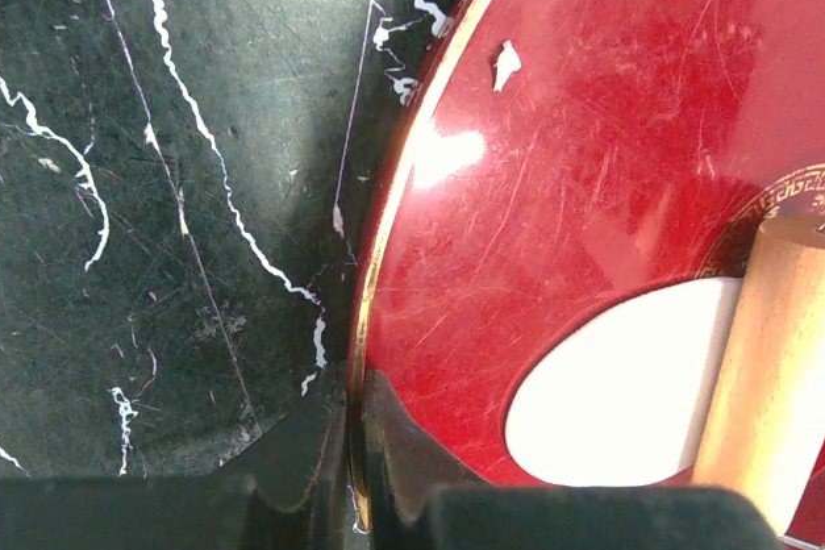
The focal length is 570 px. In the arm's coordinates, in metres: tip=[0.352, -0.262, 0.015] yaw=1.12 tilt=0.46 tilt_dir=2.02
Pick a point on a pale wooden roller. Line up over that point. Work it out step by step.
Pale wooden roller: at (817, 274)
Going straight down, the gripper lands at: (354, 379)
Error right in the image: about 0.119 m
Error up in the image: about 0.024 m
Image right, in the arm's axes = (cos(yaw), sin(yaw)) = (cos(1.12), sin(1.12)) = (0.436, 0.900)
Image up, in the arm's axes = (-sin(yaw), cos(yaw)) = (-0.900, 0.436)
Move = error right * image right + error up * image up = 0.119 * (0.436, 0.900) + 0.024 * (-0.900, 0.436) = (0.030, 0.118) m
Goal = tip + move = (0.352, -0.262) + (0.030, 0.118) = (0.382, -0.144) m
Length of the move = sqrt(0.030^2 + 0.118^2) = 0.122 m
Lined up before moving (within 0.02 m)? 0.122 >= 0.02, so no
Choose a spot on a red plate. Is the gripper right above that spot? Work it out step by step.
Red plate: at (700, 109)
Going straight down, the gripper lands at: (354, 379)
Error right in the image: about 0.089 m
Error up in the image: about 0.063 m
Image right, in the arm's axes = (cos(yaw), sin(yaw)) = (cos(1.12), sin(1.12)) = (0.436, 0.900)
Image up, in the arm's axes = (-sin(yaw), cos(yaw)) = (-0.900, 0.436)
Move = error right * image right + error up * image up = 0.089 * (0.436, 0.900) + 0.063 * (-0.900, 0.436) = (-0.018, 0.108) m
Goal = tip + move = (0.352, -0.262) + (-0.018, 0.108) = (0.334, -0.154) m
Length of the move = sqrt((-0.018)^2 + 0.108^2) = 0.109 m
Lined up (within 0.02 m)? 0.109 >= 0.02, so no
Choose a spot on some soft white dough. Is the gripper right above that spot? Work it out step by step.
Soft white dough: at (612, 399)
Going straight down, the gripper lands at: (354, 379)
Error right in the image: about 0.085 m
Error up in the image: about -0.024 m
Image right, in the arm's axes = (cos(yaw), sin(yaw)) = (cos(1.12), sin(1.12)) = (0.436, 0.900)
Image up, in the arm's axes = (-sin(yaw), cos(yaw)) = (-0.900, 0.436)
Move = error right * image right + error up * image up = 0.085 * (0.436, 0.900) + (-0.024) * (-0.900, 0.436) = (0.059, 0.066) m
Goal = tip + move = (0.352, -0.262) + (0.059, 0.066) = (0.411, -0.196) m
Length of the move = sqrt(0.059^2 + 0.066^2) = 0.089 m
Lined up (within 0.02 m)? 0.089 >= 0.02, so no
